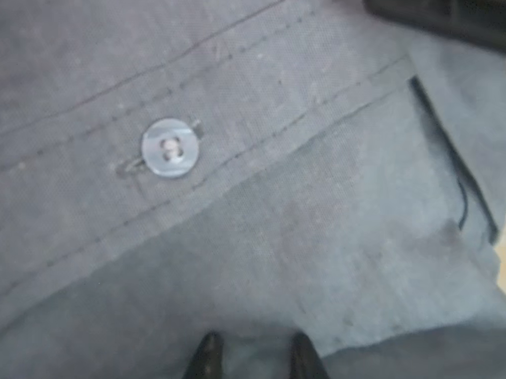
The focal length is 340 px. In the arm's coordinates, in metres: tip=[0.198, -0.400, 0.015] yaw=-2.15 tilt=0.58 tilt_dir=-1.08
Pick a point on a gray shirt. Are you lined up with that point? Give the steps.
Gray shirt: at (21, 8)
Where the gripper would land: (250, 354)
Gap right in the image ~ -0.057 m
Gap up in the image ~ 0.085 m
Image right, in the arm's axes = (cos(yaw), sin(yaw)) = (cos(-2.15), sin(-2.15)) = (-0.547, -0.837)
Image up, in the arm's axes = (-sin(yaw), cos(yaw)) = (0.837, -0.547)
Move = gap right * image right + gap up * image up = -0.057 * (-0.547, -0.837) + 0.085 * (0.837, -0.547) = (0.102, 0.001) m
New position = tip + move = (0.198, -0.400) + (0.102, 0.001) = (0.300, -0.399) m
Distance to move = sqrt(0.102**2 + 0.001**2) = 0.102 m
Lined up (within 0.02 m)? 0.102 >= 0.02, so no
